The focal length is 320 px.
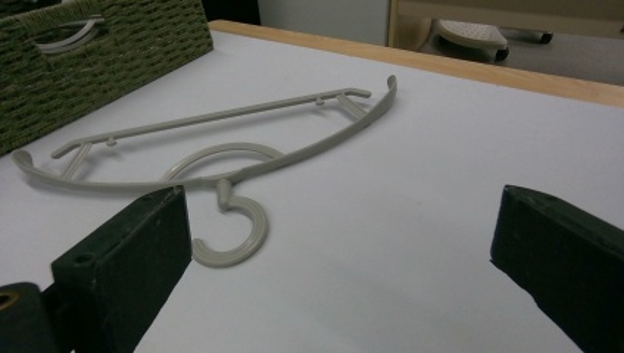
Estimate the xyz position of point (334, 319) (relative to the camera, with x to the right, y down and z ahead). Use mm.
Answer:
(15, 91, 201)

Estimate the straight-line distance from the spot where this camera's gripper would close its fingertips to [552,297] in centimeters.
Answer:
6.5

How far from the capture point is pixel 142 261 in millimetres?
69

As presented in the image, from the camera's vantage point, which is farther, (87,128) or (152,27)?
(152,27)

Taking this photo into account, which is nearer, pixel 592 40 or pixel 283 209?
pixel 283 209

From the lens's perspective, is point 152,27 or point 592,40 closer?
point 152,27

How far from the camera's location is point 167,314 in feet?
0.697

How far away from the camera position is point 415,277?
217 millimetres

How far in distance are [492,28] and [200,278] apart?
1984mm

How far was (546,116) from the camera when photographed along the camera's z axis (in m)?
0.330

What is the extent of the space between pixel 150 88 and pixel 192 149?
0.580 feet

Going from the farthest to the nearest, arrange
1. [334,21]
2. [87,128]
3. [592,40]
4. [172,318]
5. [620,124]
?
[592,40], [334,21], [87,128], [620,124], [172,318]

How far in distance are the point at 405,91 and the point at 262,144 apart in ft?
0.616

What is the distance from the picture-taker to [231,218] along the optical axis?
26.8 centimetres

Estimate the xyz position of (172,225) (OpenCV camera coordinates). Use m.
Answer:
(-0.035, 0.013, 0.081)

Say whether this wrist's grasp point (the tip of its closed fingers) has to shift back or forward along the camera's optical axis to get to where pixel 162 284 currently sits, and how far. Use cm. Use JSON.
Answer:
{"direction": "back", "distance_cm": 3.5}

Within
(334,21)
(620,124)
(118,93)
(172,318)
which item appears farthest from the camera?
(334,21)

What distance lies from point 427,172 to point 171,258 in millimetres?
251

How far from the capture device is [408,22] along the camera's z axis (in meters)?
1.554

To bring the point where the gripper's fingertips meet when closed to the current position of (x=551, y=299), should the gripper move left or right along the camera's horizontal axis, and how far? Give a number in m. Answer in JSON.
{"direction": "right", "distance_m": 0.048}

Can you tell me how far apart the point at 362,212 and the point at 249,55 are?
35.8 cm

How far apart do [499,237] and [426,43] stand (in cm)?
207.0

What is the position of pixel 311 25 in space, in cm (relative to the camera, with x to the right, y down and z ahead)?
(-0.1, -76.6, 162.2)

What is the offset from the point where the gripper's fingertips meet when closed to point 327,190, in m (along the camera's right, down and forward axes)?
(0.005, 0.006, 0.170)

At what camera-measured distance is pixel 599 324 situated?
65 millimetres

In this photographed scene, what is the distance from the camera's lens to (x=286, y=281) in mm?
223

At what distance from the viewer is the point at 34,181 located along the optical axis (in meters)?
0.325
